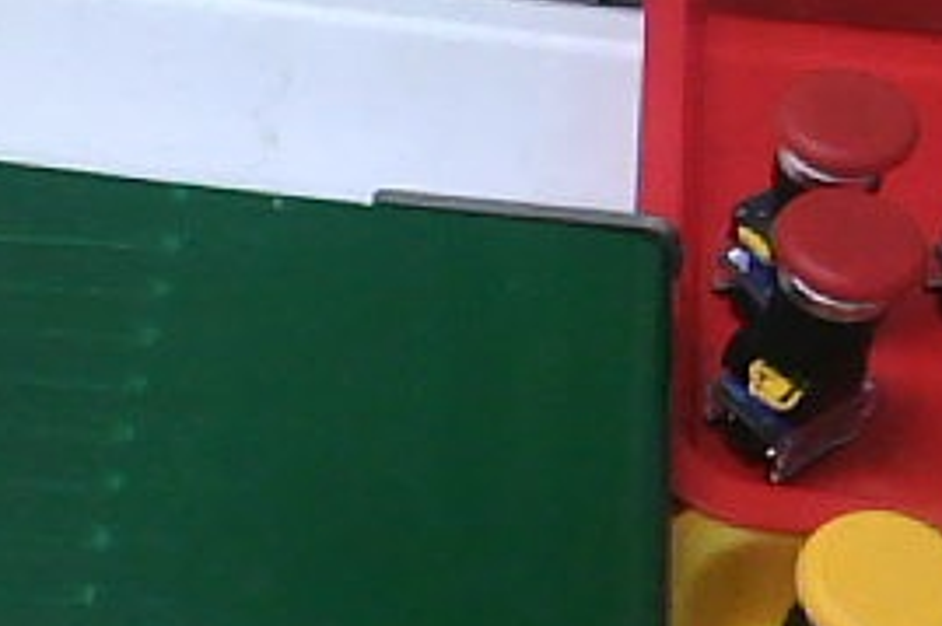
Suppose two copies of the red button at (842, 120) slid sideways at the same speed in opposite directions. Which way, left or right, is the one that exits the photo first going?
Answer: right
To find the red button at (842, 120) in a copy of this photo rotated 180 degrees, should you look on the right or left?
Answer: left
